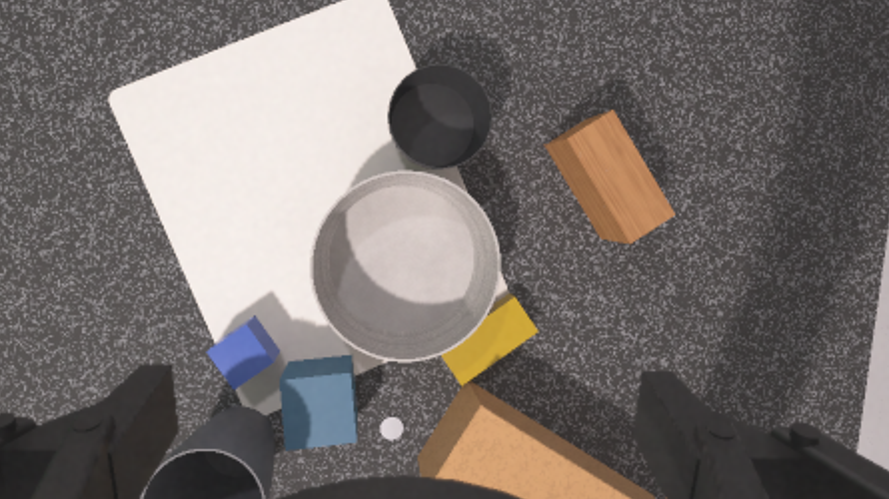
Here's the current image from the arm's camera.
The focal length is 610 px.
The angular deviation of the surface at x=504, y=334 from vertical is 90 degrees.
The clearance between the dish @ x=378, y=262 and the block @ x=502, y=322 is 1 centimetre.
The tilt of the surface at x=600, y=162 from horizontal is 0 degrees.
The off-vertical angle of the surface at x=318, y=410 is 90 degrees.
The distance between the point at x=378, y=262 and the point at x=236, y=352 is 13 centimetres.
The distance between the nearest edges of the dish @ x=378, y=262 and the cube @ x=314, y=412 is 2 centimetres.
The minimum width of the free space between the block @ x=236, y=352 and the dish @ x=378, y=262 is 5 centimetres.
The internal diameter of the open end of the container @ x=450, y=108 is 8 centimetres.
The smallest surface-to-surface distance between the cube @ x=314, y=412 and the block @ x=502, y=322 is 7 centimetres.
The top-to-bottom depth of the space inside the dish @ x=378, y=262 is 6 centimetres.
